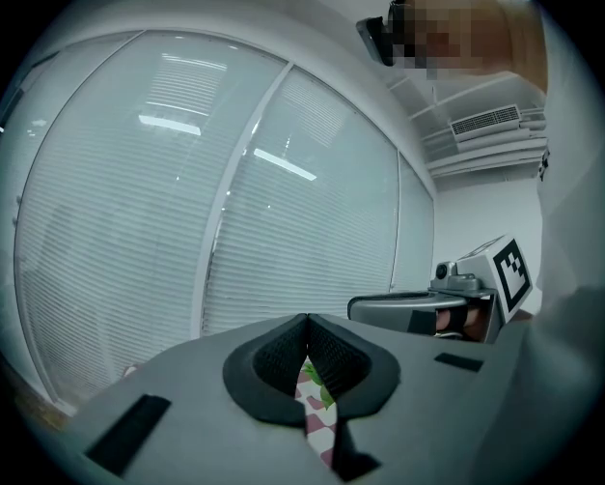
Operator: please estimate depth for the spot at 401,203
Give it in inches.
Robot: Measured from the camera, the spot at 401,203 is 41.4 in away.
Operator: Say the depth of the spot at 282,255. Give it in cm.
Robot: The camera is separated from the spot at 282,255 by 56.8 cm.
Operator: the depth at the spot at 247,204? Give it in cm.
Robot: The spot at 247,204 sits 50.2 cm from the camera.
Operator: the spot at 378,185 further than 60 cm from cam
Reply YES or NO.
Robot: YES.
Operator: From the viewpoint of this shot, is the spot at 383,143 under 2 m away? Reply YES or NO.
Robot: YES.
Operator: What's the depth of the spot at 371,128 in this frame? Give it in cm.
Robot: The range from the camera to the spot at 371,128 is 92.6 cm.
